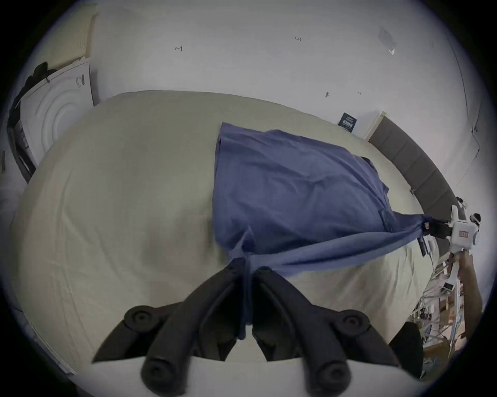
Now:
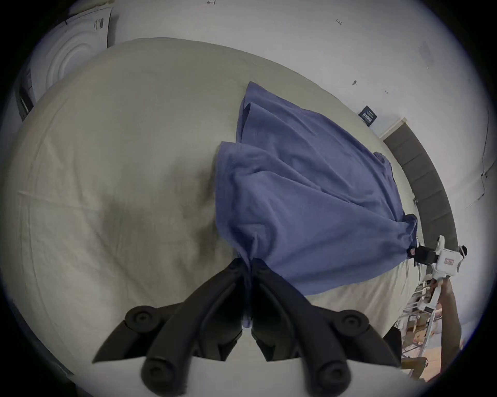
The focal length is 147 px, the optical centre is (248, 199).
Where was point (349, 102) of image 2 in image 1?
[326, 115]
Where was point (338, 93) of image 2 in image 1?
[314, 109]
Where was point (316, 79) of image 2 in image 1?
[291, 102]
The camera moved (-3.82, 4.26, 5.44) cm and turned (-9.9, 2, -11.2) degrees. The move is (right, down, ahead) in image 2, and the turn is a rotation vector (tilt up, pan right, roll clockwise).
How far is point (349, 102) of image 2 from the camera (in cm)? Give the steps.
In image 1: (326, 115)
Lens distortion: too large to triangulate
Depth ≈ 73.3 cm
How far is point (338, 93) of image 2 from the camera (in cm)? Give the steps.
In image 1: (314, 109)
Lens distortion: too large to triangulate
Depth ≈ 69.8 cm
